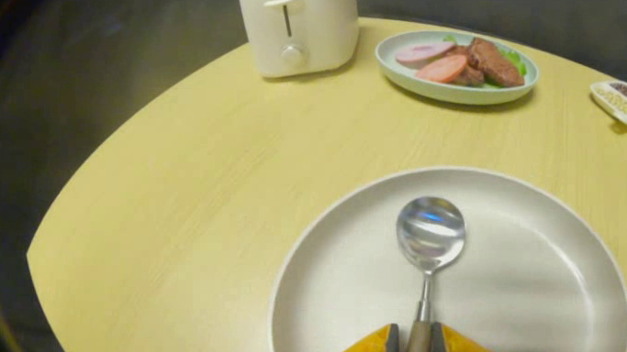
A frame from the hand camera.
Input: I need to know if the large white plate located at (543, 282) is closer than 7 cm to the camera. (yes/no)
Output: no
